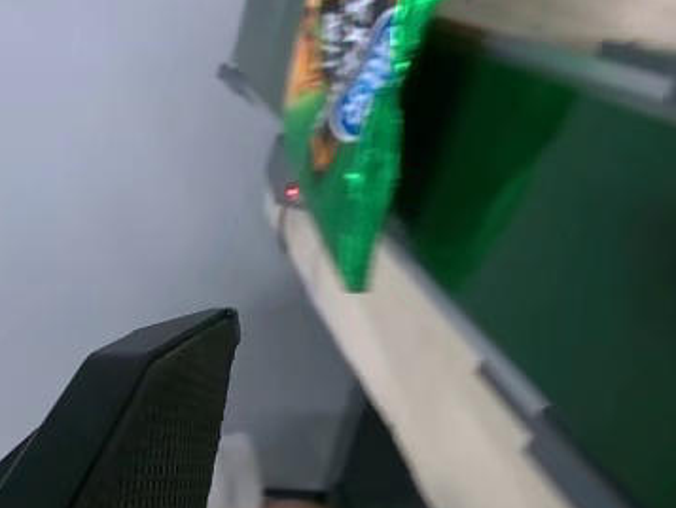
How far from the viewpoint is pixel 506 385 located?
0.208 meters

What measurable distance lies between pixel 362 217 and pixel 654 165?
123mm

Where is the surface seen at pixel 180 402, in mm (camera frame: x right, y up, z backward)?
(-17, -17, -85)

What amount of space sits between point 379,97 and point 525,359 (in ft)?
0.348

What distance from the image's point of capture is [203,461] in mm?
92

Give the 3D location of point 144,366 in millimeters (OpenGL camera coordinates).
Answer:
(-19, -12, -78)

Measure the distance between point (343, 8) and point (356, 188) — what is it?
8.2 cm

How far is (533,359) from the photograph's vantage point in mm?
196

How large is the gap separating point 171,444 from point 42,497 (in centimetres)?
2.0

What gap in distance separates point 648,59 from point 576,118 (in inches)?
1.01

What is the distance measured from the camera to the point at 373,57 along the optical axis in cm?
26.2

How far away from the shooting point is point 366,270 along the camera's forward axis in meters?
0.281

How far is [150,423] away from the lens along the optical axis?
7.6 cm

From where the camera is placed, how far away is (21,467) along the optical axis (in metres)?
0.066

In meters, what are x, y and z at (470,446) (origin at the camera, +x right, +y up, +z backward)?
(0.063, -0.092, -0.349)

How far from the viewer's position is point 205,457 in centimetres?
9.2

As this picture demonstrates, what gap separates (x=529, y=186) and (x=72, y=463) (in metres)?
0.168

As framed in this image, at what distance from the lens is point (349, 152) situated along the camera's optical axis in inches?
10.76
